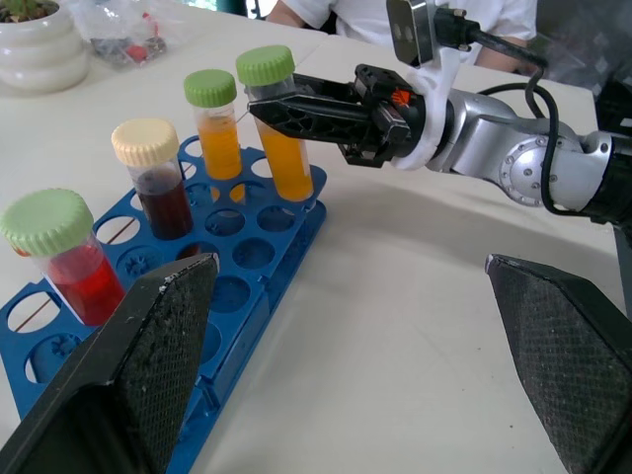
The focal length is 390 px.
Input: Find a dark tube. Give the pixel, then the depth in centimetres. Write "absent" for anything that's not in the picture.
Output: (159, 179), 23.4 centimeters
